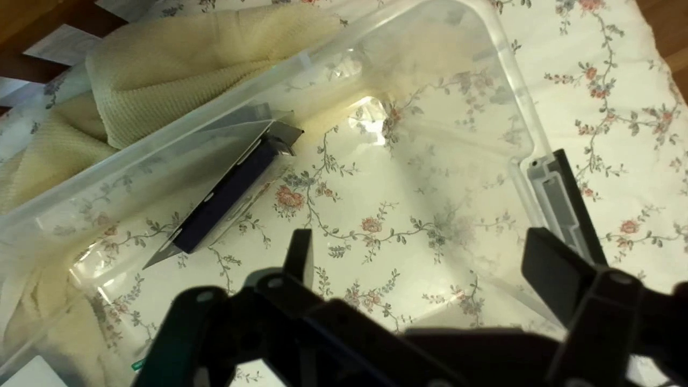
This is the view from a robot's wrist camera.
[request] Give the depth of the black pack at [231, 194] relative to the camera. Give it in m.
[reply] 0.392 m.
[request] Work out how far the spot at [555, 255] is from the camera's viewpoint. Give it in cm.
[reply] Maybe 13.6 cm.
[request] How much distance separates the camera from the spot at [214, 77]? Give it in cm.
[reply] Close to 41.7 cm.
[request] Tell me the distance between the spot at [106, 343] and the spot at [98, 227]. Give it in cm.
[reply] Straight line: 17.4 cm.
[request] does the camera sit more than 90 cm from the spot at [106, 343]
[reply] Nope
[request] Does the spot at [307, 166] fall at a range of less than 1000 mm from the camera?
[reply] Yep
